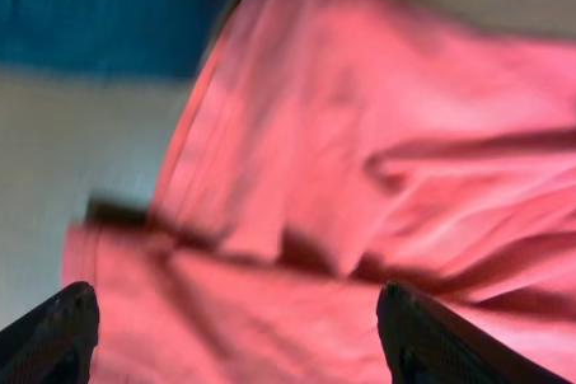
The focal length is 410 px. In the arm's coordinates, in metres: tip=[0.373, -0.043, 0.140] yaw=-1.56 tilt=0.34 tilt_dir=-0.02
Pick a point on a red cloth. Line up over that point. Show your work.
Red cloth: at (402, 144)
Where the gripper would land: (235, 183)
Offset right in the picture ≈ 0.096 m
Offset up in the picture ≈ 0.025 m
Picture right, in the arm's axes = (cos(yaw), sin(yaw)) = (cos(-1.56), sin(-1.56)) = (0.011, -1.000)
Picture up, in the arm's axes = (-sin(yaw), cos(yaw)) = (1.000, 0.011)
Move = offset right · picture right + offset up · picture up = 0.096 · (0.011, -1.000) + 0.025 · (1.000, 0.011) = (0.026, -0.096) m
Goal = tip + move = (0.373, -0.043) + (0.026, -0.096) = (0.399, -0.139) m
Distance to move = √(0.026² + (-0.096)²) = 0.099 m
Lined up before moving (within 0.02 m)? 0.099 ≥ 0.02, so no
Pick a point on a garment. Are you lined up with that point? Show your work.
Garment: at (93, 1)
Where the gripper would land: (235, 183)
Offset right in the picture ≈ -0.056 m
Offset up in the picture ≈ 0.086 m
Picture right, in the arm's axes = (cos(yaw), sin(yaw)) = (cos(-1.56), sin(-1.56)) = (0.011, -1.000)
Picture up, in the arm's axes = (-sin(yaw), cos(yaw)) = (1.000, 0.011)
Move = offset right · picture right + offset up · picture up = -0.056 · (0.011, -1.000) + 0.086 · (1.000, 0.011) = (0.085, 0.057) m
Goal = tip + move = (0.373, -0.043) + (0.085, 0.057) = (0.458, 0.014) m
Distance to move = √(0.085² + 0.057²) = 0.102 m
Lined up (within 0.02 m)? 0.102 ≥ 0.02, so no
